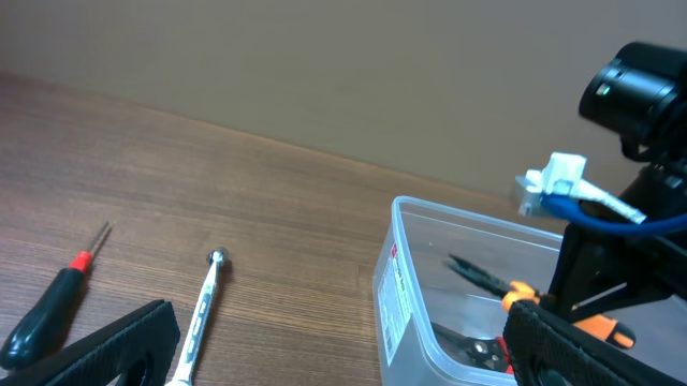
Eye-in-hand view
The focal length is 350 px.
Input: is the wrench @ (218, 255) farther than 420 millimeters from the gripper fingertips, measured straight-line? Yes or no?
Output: no
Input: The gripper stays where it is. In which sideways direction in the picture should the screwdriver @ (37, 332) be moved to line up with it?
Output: right
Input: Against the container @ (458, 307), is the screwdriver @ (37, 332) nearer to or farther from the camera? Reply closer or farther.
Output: closer
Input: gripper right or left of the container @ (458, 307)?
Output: left
